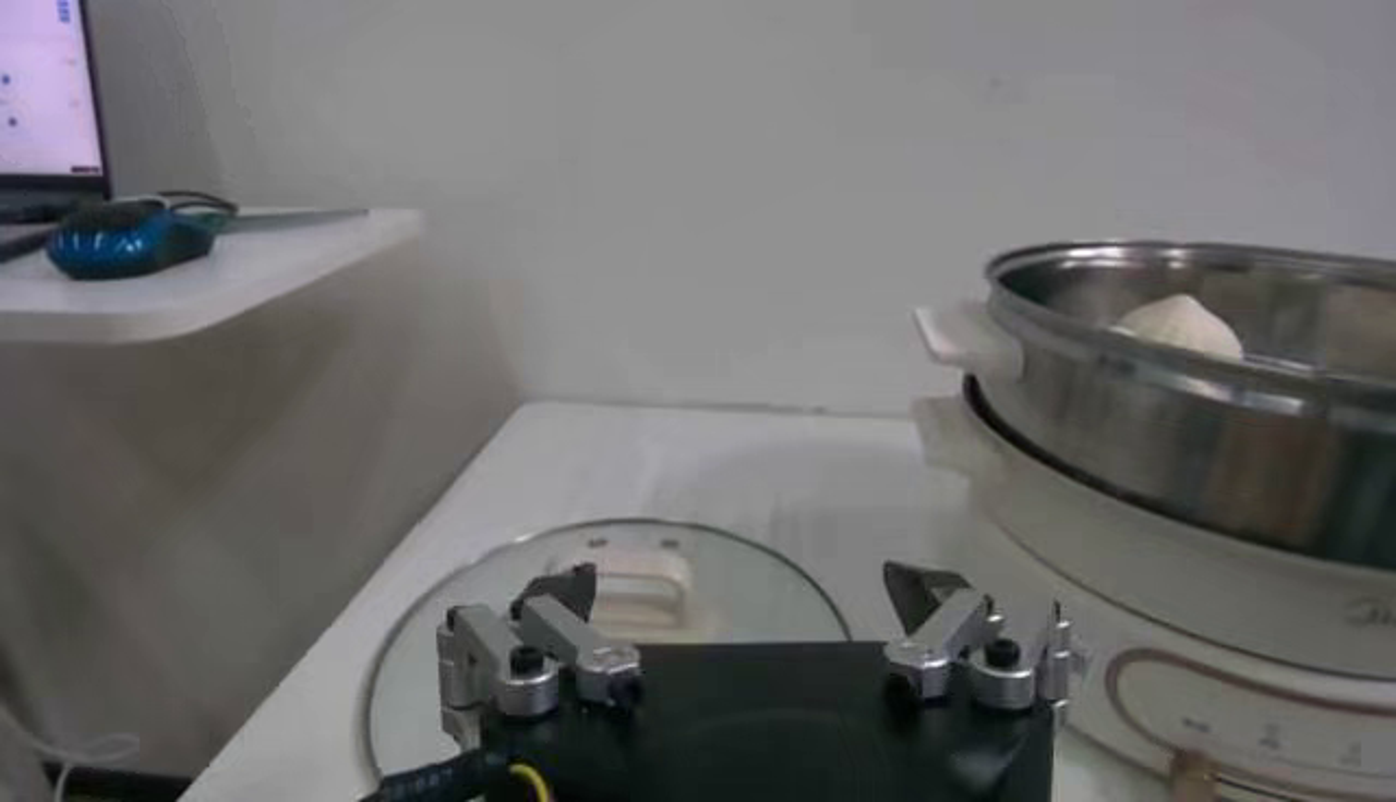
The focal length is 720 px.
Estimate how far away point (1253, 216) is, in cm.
64.4
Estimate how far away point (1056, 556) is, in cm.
35.6
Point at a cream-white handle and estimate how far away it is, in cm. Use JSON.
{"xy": [967, 341], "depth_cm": 37.5}
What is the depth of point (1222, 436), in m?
0.279
